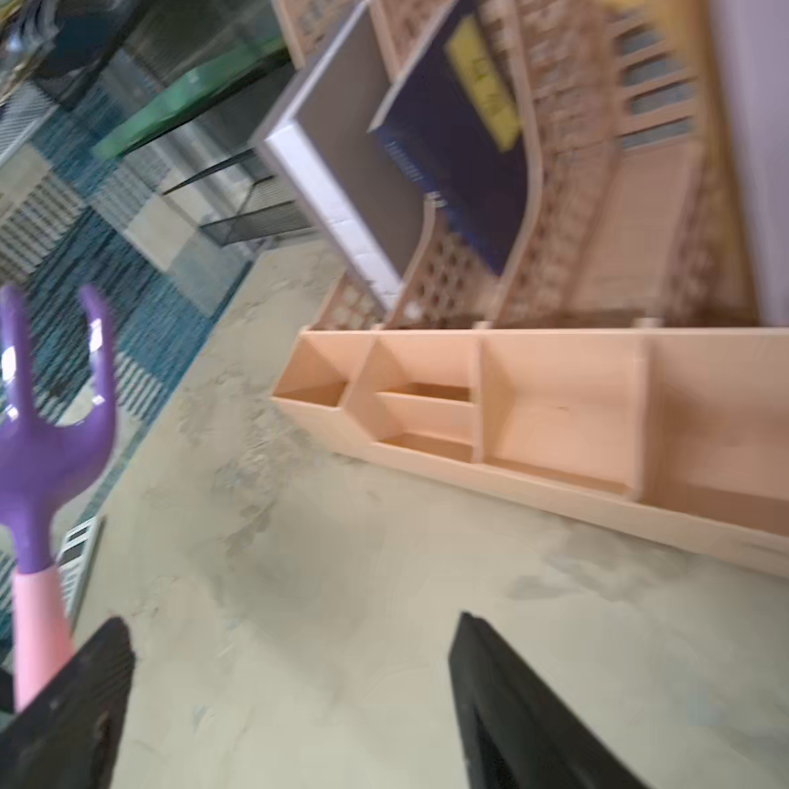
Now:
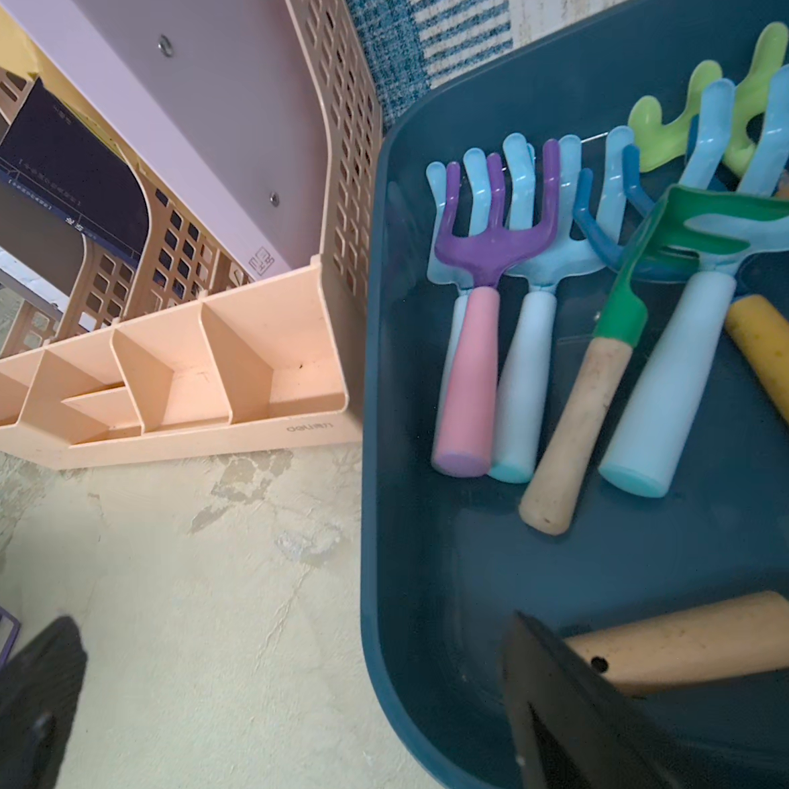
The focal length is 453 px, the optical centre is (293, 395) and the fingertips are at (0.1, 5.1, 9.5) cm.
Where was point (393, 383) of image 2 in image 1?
out of view
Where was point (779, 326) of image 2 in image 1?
out of view
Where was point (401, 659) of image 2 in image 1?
out of view
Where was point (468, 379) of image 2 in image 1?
out of view
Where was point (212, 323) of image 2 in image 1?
[648, 361]
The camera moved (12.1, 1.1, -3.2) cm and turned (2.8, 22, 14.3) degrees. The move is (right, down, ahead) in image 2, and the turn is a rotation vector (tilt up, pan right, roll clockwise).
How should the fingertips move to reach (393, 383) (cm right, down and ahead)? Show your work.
Same point in image 1: out of view, so can't triangulate
Depth ~ 24.0 cm
Right of the camera = (x - centre x) * depth / focal length = (393 - 293) * 24.0 / 453 = 5.3 cm
Down from the camera = (y - centre y) * depth / focal length = (383 - 395) * 24.0 / 453 = -0.6 cm
From the fingertips = (right, down, depth) - fingertips = (5.3, -0.6, 24.0) - (0.1, 5.1, 9.5) = (5.2, -5.7, 14.5) cm
If I closed now, would that point be between the fingertips? no
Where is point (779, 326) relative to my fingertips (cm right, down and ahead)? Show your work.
Same point in image 1: out of view, so can't triangulate
Depth ~ 19.6 cm
Right of the camera ~ 21.2 cm
Down from the camera ~ -2.8 cm
From the fingertips = (right, down, depth) - fingertips = (21.2, -2.8, 19.6) - (0.1, 5.1, 9.5) = (21.1, -7.9, 10.1) cm
If I closed now, would that point be between the fingertips? no
